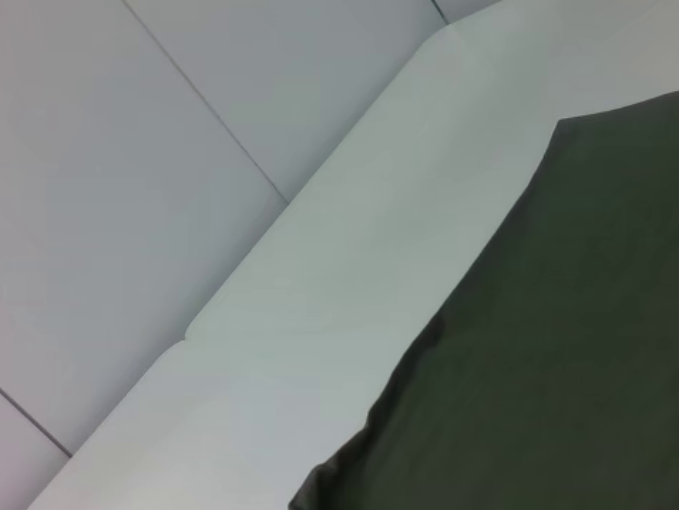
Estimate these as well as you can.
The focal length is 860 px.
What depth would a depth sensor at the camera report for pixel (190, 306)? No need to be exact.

It's roughly 97 cm from the lens.

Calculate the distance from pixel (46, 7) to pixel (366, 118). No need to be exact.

roughly 41 cm

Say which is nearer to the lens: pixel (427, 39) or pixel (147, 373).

Pixel (147, 373).

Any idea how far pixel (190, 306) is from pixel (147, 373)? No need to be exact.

They're about 10 cm apart.

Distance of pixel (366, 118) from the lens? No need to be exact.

Its depth is about 111 cm.

